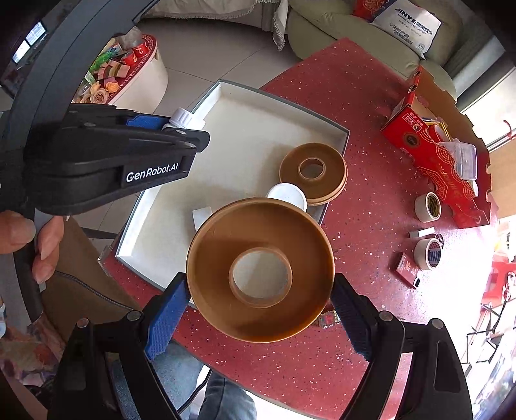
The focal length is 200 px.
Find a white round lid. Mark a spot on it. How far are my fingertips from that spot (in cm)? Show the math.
Where the fingertips would meet: pixel (261, 275), depth ~ 12.9 cm
White round lid: pixel (283, 191), depth ~ 18.2 cm
Forward = object depth - fingertip depth = 18.2 - 12.9 = 5.3 cm
Right of the fingertips ~ 2.1 cm
Down from the fingertips ~ -6.3 cm
Total distance = sqrt(forward**2 + right**2 + down**2) = sqrt(5.3**2 + 2.1**2 + (-6.3)**2) = 8.5 cm
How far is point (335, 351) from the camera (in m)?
0.231
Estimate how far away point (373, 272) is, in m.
0.250
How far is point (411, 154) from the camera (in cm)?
26.8
